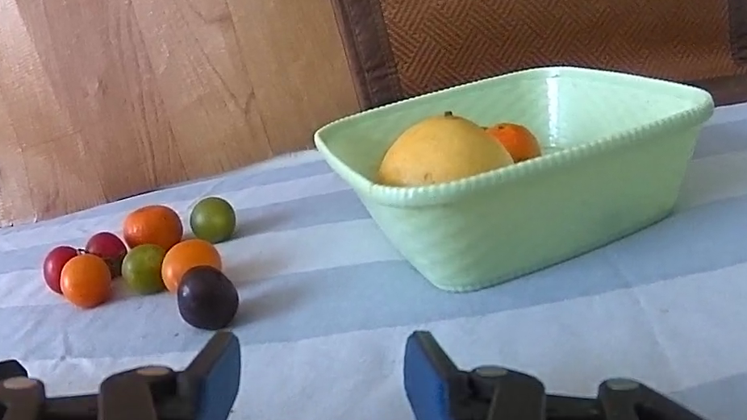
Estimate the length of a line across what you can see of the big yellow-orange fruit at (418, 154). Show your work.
Physical size ≈ 5.0 cm
Opposite edges: (379, 166), (490, 135)
Size in the image = √((490 - 379)² + (166 - 135)²) = 115 px
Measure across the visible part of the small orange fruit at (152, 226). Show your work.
Physical size ≈ 3.9 cm
Opposite edges: (122, 225), (182, 228)
Size in the image = √((182 - 122)² + (228 - 225)²) = 60 px
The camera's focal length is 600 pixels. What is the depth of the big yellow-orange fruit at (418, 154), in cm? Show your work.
Distance = focal length · physical size / size in the image = 600 · 5.0 / 115 = 26.1 cm
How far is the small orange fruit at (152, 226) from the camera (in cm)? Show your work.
Distance = focal length · physical size / size in the image = 600 · 3.9 / 60 = 39.0 cm
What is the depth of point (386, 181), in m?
0.258
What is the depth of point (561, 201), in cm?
22.1
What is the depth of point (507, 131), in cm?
31.1
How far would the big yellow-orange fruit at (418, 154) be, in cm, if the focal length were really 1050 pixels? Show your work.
Distance = focal length · physical size / size in the image = 1050 · 5.0 / 115 = 45.7 cm
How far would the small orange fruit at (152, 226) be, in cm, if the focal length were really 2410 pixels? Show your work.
Distance = focal length · physical size / size in the image = 2410 · 3.9 / 60 = 156.7 cm
